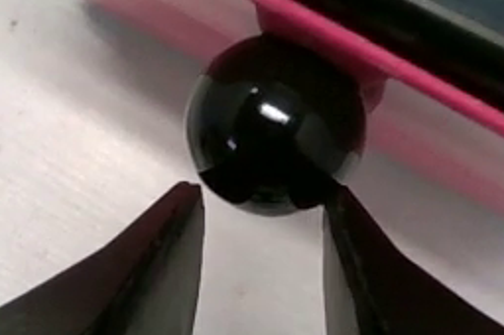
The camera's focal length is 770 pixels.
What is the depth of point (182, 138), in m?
0.283
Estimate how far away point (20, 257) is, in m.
0.280
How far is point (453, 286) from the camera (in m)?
0.278
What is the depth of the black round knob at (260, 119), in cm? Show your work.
Real size: about 2.9 cm
Endpoints: (199, 80), (343, 173)
Apparent size = sqrt((343 - 199)^2 + (173 - 80)^2) = 171 px
Depth = focal length * real size / apparent size = 770 * 2.9 / 171 = 13.1 cm
